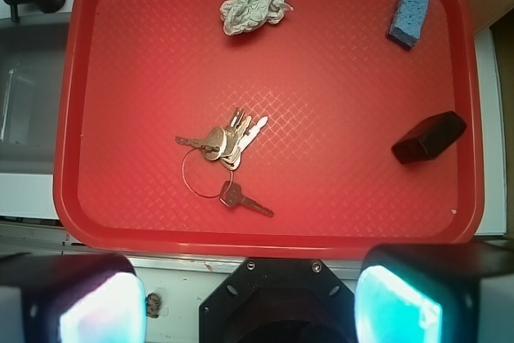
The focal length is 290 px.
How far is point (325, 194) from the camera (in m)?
0.28
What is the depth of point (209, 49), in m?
0.30
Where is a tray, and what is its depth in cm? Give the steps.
Position in the image: (105, 83)
Endpoints: (61, 99), (479, 110)
Apparent size = √((479 − 61)² + (110 − 99)²) = 418 px
True size ≈ 42.1 cm
Depth = focal length × true size ÷ apparent size = 290 × 42.1 ÷ 418 = 29.2 cm
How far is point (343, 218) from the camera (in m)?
0.28
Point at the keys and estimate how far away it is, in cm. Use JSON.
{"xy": [222, 149], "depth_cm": 28.4}
